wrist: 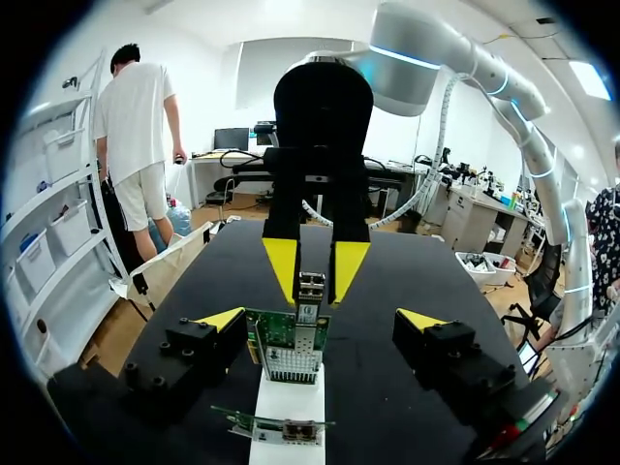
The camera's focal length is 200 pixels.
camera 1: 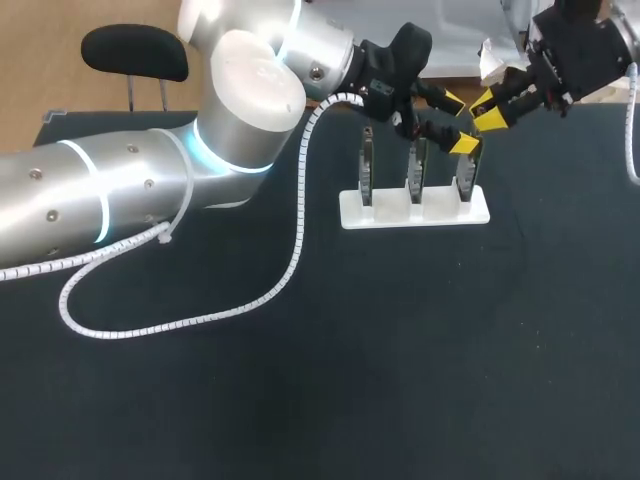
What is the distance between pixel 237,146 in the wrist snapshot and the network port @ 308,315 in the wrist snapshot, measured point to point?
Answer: 3.10 metres
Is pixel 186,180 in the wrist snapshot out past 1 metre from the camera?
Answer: yes
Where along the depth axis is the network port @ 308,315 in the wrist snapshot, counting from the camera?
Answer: 0.14 metres
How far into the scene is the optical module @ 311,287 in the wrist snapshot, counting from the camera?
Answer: 0.13 metres
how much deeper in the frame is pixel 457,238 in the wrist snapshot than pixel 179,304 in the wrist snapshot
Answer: 1.32 metres
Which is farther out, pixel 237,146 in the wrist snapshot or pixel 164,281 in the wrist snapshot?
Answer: pixel 237,146 in the wrist snapshot
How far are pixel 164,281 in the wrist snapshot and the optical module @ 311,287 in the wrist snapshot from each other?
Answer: 0.76 metres
